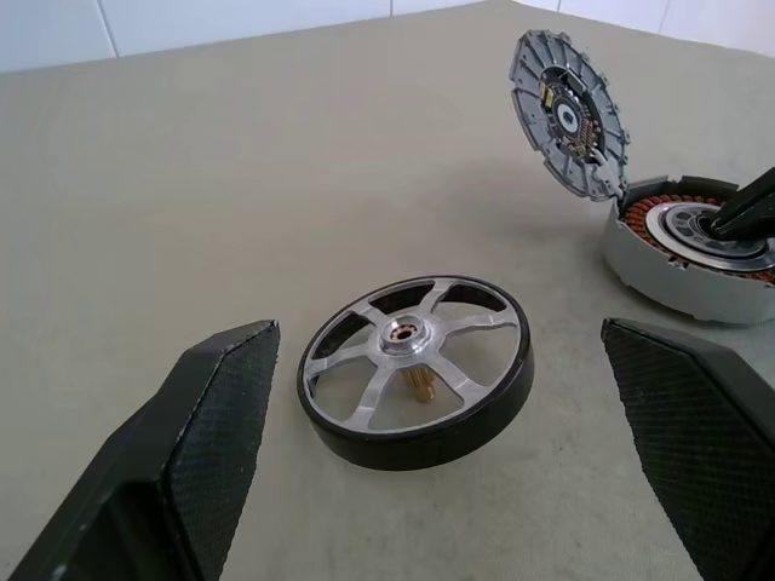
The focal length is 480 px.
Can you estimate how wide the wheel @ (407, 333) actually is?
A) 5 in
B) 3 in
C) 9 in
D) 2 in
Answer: B
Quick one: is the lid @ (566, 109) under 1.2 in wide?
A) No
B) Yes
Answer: A
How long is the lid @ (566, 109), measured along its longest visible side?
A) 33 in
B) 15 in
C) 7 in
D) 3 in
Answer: D
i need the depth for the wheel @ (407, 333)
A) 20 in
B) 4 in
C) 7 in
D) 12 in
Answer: C
